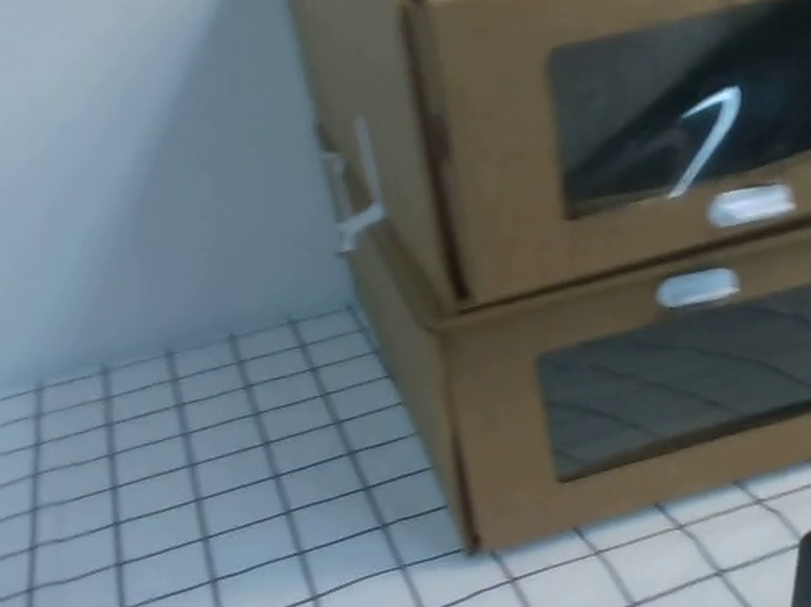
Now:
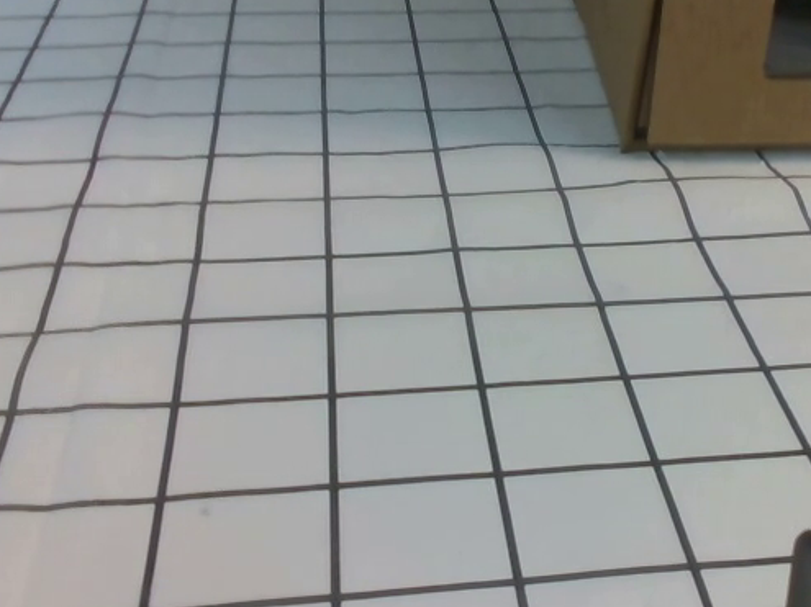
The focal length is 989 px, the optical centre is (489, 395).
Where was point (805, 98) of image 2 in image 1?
[597, 487]
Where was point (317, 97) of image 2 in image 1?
[203, 566]
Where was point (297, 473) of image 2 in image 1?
out of view
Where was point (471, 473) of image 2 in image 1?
out of view
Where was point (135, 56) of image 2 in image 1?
[36, 563]
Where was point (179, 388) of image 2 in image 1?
out of view
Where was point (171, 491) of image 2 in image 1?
out of view
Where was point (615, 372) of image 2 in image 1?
out of view
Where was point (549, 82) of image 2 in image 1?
[394, 493]
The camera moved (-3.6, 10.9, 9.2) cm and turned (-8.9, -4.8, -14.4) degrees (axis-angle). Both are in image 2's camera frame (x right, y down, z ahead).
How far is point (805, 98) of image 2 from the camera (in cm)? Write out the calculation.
In image 1: (597, 487)
Lens distortion: small
Corrected for the turn = (597, 487) rotated by (8.9, 4.8, 14.4) degrees = (673, 369)
Parallax in y = 369 - 98 = 271 px
Pixels from centre = 369 - 395 = -26 px
Depth = (focal length × move down - pixels from centre × move ahead) / parallax = (989 × 10.9 - (-26) × 9.2) / 271 = (10780.1 - (-239.2)) / 271 = 11019.3 / 271 = 40.7 cm
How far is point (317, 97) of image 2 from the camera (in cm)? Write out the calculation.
In image 1: (203, 566)
Lens distortion: small
Corrected for the turn = (203, 566) rotated by (8.9, 4.8, 14.4) degrees = (279, 347)
Parallax in y = 347 - 97 = 250 px
Pixels from centre = 347 - 395 = -48 px
Depth = (focal length × move down - pixels from centre × move ahead) / parallax = (989 × 10.9 - (-48) × 9.2) / 250 = (10780.1 - (-441.6)) / 250 = 11221.7 / 250 = 44.9 cm
